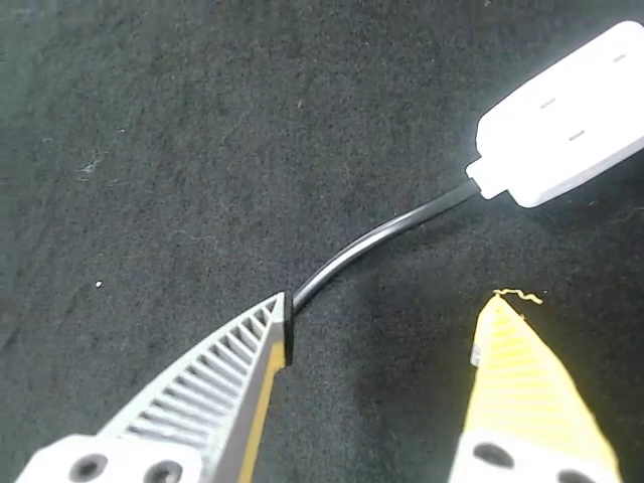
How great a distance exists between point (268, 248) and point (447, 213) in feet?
0.202

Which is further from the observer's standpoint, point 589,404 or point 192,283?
point 192,283

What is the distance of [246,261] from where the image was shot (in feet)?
0.534

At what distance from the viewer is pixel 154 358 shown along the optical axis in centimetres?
16.6

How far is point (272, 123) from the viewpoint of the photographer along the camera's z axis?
0.560 ft

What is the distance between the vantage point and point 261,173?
16.8 centimetres

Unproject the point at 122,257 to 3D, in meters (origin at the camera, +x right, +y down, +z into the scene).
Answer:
(-0.074, 0.008, 0.179)

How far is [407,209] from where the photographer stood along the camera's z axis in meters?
0.149

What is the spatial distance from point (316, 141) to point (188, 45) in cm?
7.4

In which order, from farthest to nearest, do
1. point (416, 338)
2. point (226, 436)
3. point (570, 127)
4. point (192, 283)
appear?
point (192, 283) → point (416, 338) → point (570, 127) → point (226, 436)

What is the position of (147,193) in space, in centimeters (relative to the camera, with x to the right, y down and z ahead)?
(-6.5, -1.7, 18.1)

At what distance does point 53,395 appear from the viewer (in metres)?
0.175

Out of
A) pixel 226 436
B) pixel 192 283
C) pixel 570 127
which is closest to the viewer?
pixel 226 436

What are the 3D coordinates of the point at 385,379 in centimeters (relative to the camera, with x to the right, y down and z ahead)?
(2.3, 4.4, 14.1)

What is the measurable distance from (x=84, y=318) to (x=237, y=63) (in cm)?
11.6

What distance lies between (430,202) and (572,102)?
4.5 centimetres

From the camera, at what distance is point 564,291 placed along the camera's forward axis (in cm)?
13.1

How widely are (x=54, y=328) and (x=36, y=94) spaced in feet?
0.356

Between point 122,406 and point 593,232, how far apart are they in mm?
166

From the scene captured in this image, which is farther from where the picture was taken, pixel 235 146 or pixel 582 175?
pixel 235 146

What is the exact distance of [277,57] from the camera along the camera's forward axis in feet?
0.577

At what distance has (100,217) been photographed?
7.32 inches
